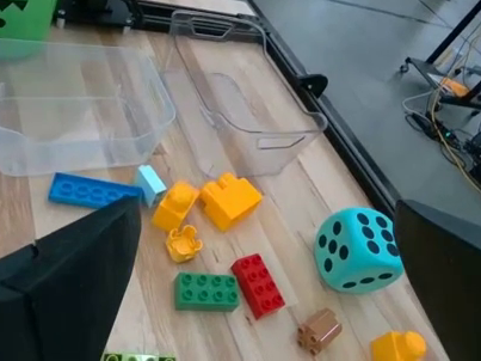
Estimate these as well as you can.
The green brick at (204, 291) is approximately 35 mm in width.
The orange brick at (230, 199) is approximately 69 mm in width.
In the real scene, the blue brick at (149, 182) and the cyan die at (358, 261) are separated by 257 mm, point to point.
